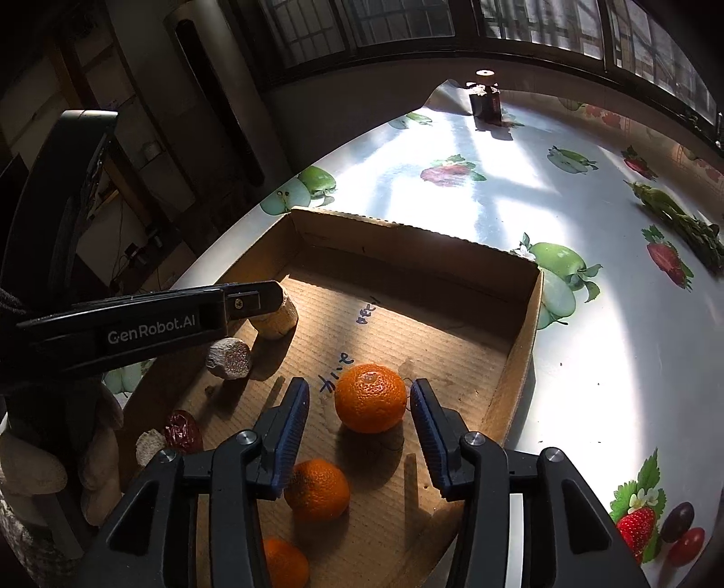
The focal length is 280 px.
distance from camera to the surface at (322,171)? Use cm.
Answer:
30.0 cm.
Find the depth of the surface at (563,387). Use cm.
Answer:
12.3 cm.
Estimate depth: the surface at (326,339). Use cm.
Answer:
18.0 cm.
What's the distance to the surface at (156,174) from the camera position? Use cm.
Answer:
124.0 cm.
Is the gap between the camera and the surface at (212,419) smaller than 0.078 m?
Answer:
No.
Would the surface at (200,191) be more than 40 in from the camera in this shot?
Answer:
Yes.
